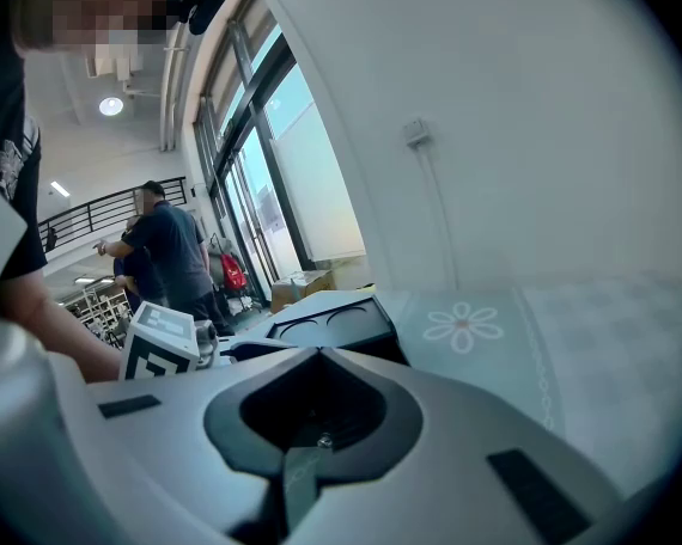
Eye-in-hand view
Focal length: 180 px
1. Find the depth of the spot at pixel (x=311, y=251). Measure in m.
1.76
2. i need the depth for the spot at pixel (x=396, y=253)
Measure in m.
0.79
3. Between the spot at pixel (x=396, y=253) and the spot at pixel (x=253, y=201), how far is it, in m?
2.06
